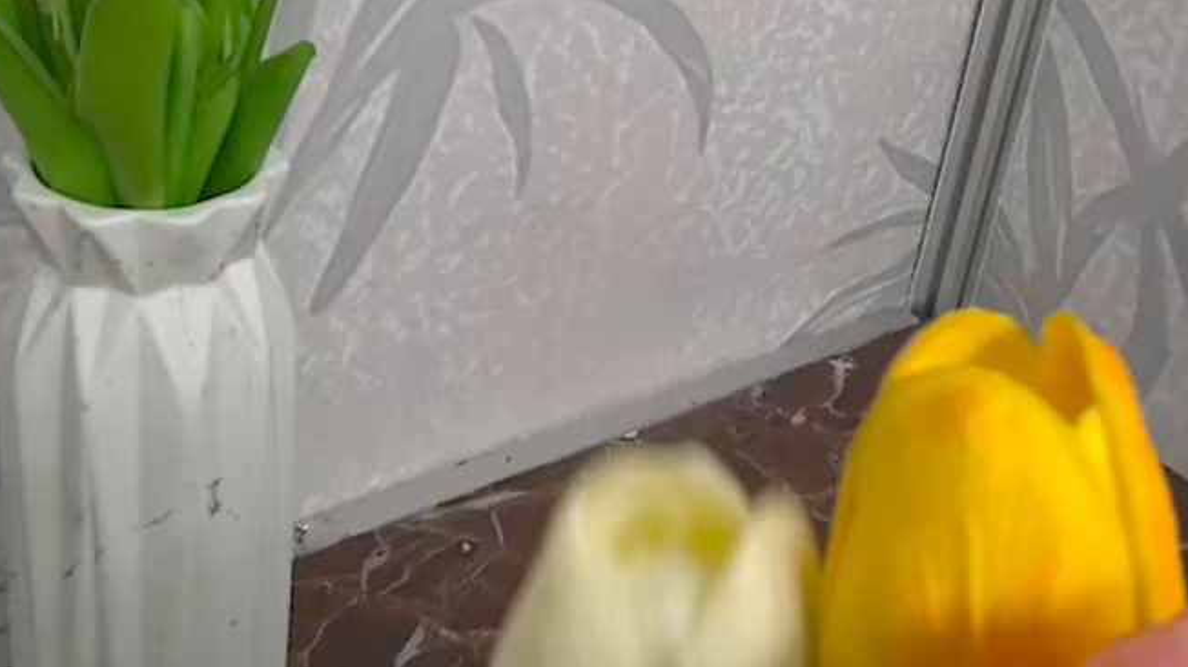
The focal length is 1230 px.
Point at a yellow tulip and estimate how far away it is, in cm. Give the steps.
Position in the image: (1006, 547)
Endpoints: (821, 647), (1140, 404)
Span in the image = sqrt((1140 - 821)^2 + (647 - 404)^2) = 401 px
Physical span ≈ 3.3 cm
Depth = focal length * physical span / span in the image = 1230 * 3.3 / 401 = 10.1 cm
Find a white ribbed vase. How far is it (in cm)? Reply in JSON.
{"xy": [157, 319], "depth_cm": 31.9}
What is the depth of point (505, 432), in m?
0.68
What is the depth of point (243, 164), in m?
0.33
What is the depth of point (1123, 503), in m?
0.10
